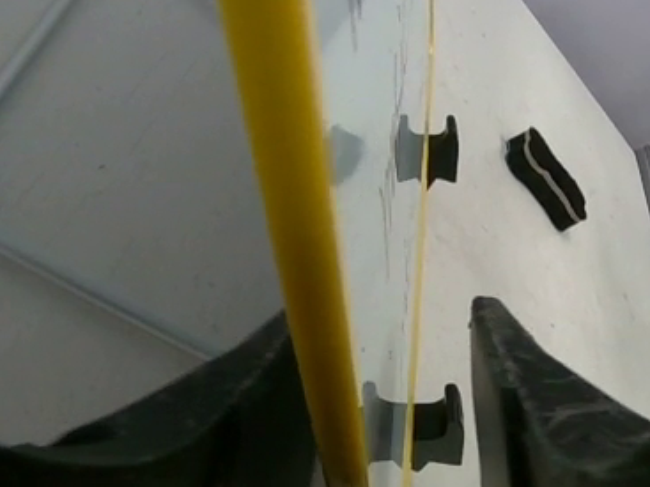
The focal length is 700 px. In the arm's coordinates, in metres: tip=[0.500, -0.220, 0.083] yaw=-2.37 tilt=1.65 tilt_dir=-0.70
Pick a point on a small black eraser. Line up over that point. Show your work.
Small black eraser: pixel (532, 162)
Spot straight below the gripper: (192, 424)
Gap right in the picture ≈ 0.177 m
Gap up in the picture ≈ 0.272 m
Picture right, in the arm's axes = (cos(yaw), sin(yaw)) = (cos(-2.37), sin(-2.37)) = (-0.717, -0.697)
Picture up, in the arm's axes = (-sin(yaw), cos(yaw)) = (0.697, -0.717)
Move = gap right × picture right + gap up × picture up = 0.177 × (-0.717, -0.697) + 0.272 × (0.697, -0.717) = (0.063, -0.318) m
Goal = tip + move = (0.500, -0.220) + (0.063, -0.318) = (0.563, -0.538) m
Distance to move = √(0.063² + (-0.318)²) = 0.324 m
Already lined up (within 0.02 m)? 0.324 ≥ 0.02, so no
